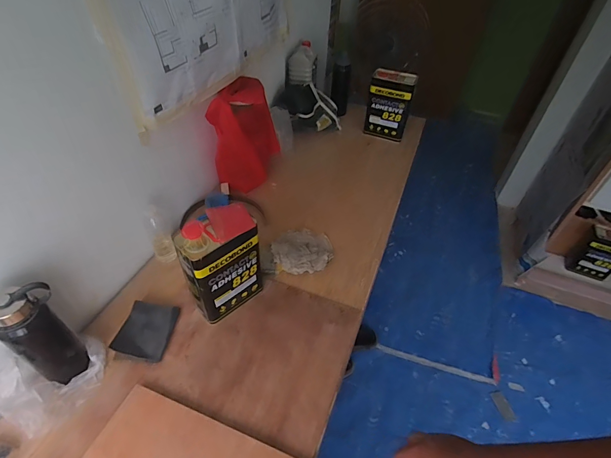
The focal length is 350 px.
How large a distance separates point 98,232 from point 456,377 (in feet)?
4.412

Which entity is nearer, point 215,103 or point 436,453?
point 436,453

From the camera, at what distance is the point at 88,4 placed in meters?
0.636

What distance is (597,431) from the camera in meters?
1.259

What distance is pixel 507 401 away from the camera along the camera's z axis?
4.343 feet

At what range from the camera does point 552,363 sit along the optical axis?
1452mm

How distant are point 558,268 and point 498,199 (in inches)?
23.40

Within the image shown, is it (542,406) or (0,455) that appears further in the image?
(542,406)

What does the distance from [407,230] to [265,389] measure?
141.4 centimetres

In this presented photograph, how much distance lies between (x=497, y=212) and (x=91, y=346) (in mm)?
2172

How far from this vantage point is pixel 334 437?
3.989 ft

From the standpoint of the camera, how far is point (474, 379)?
1.381 meters

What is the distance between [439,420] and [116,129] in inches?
53.94

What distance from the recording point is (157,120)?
84.0 cm

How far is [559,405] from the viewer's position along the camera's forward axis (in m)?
1.321

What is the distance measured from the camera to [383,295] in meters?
1.612

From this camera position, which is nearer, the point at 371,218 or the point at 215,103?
the point at 215,103

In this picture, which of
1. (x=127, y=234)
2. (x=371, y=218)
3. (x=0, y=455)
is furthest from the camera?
(x=371, y=218)

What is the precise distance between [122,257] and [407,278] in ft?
4.077

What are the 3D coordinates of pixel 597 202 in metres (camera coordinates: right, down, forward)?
(1.229, -0.112, 1.492)

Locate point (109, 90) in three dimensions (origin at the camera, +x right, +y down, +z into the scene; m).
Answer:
(-0.408, -0.287, 0.735)

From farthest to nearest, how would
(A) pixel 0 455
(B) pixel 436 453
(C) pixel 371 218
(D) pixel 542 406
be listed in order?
(D) pixel 542 406 > (C) pixel 371 218 > (A) pixel 0 455 > (B) pixel 436 453

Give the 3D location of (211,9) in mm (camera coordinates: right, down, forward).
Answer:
(-232, -540, 872)
